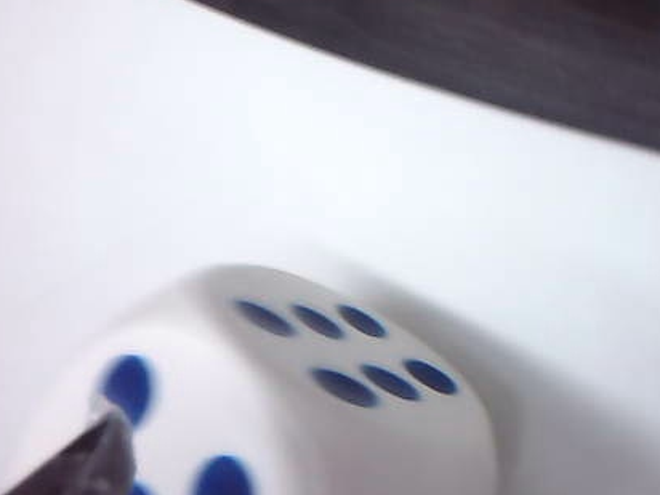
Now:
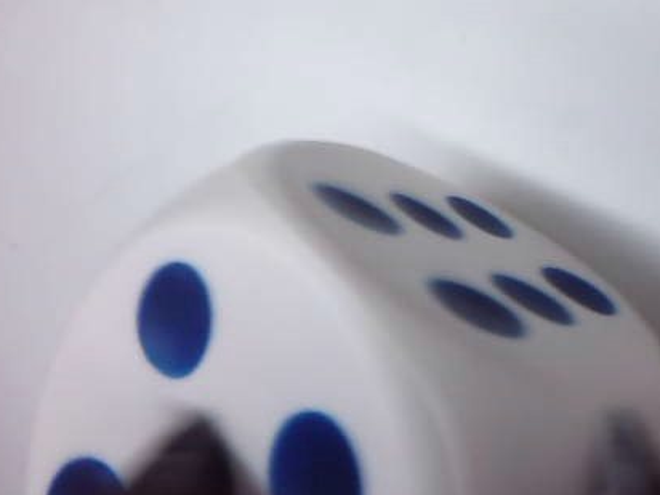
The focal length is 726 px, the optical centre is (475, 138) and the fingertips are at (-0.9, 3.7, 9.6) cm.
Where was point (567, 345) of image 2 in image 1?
[412, 414]
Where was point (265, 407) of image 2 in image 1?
[189, 452]
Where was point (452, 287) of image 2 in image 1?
[328, 374]
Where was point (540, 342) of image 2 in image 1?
[391, 412]
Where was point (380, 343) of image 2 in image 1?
[272, 412]
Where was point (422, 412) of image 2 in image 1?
[300, 457]
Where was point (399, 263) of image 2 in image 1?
[290, 357]
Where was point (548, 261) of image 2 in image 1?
[410, 355]
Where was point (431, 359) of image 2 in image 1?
[313, 421]
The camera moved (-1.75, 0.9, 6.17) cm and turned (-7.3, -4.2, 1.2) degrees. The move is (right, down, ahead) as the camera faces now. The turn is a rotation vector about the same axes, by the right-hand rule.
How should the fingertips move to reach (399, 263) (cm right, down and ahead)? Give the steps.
Same point in image 1: (290, 357)
Lens distortion: small
Without the rotation = (290, 357) rotated by (7.3, 4.2, -1.2) degrees = (354, 260)
Parallax in x = 354 - 399 = -45 px
Pixels from centre = 354 - 475 = -121 px
Depth = (focal length × move right - pixels from centre × move ahead) / parallax = (726 × (-1.75) - (-121) × 6.17) / (-45) = (-1270.5 - (-746.57)) / (-45) = -523.93 / (-45) = 11.6 cm
Right of the camera = (x - centre x) × depth / focal length = (399 - 475) × 11.6 / 726 = -1.2 cm
Down from the camera = (y - centre y) × depth / focal length = (263 - 138) × 11.6 / 726 = 2.0 cm
Offset = (right, down, depth) - fingertips = (-1.2, 2.0, 11.6) - (-0.9, 3.7, 9.6) = (-0.3, -1.7, 2.0) cm
Would closing now pinch that exact spot? no
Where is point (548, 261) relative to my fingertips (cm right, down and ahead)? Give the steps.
Same point in image 1: (410, 355)
Lens distortion: small
Without the rotation = (410, 355) rotated by (7.3, 4.2, -1.2) degrees = (468, 258)
Parallax in x = 468 - 548 = -80 px
Pixels from centre = 468 - 475 = -7 px
Depth = (focal length × move right - pixels from centre × move ahead) / parallax = (726 × (-1.75) - (-7) × 6.17) / (-80) = (-1270.5 - (-43.19)) / (-80) = -1227.31 / (-80) = 15.3 cm
Right of the camera = (x - centre x) × depth / focal length = (548 - 475) × 15.3 / 726 = 1.5 cm
Down from the camera = (y - centre y) × depth / focal length = (261 - 138) × 15.3 / 726 = 2.6 cm
Offset = (right, down, depth) - fingertips = (1.5, 2.6, 15.3) - (-0.9, 3.7, 9.6) = (2.4, -1.1, 5.7) cm
Would closing now pinch that exact spot? no
